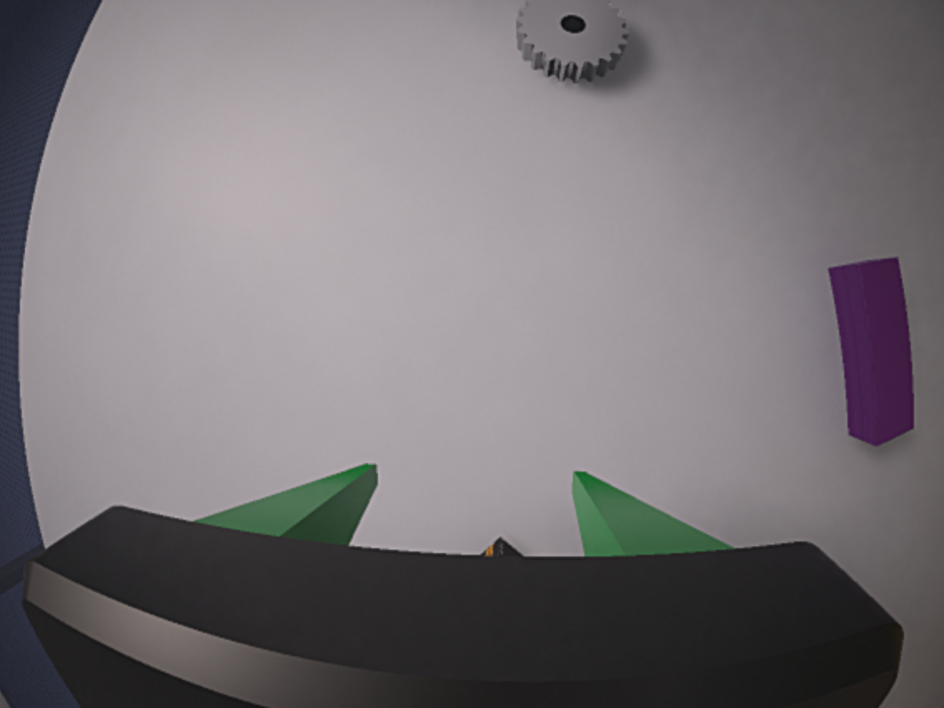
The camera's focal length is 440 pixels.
- What's the along-axis gap between the gripper tips and the gear? No need to be exact.
- ~8cm.
- Gripper needs to face the gear. What's the shift across and up/down? No need to be exact.
- 4cm right, 19cm up.
- wrist camera vertical offset from the tool axis to the block seen at <874, 349>
No need to be exact.
- 4cm up.
- if the hand moves 7.1cm straight ahead, does it still fall short of the spot at <60, 334>
Return a boolean.
- True
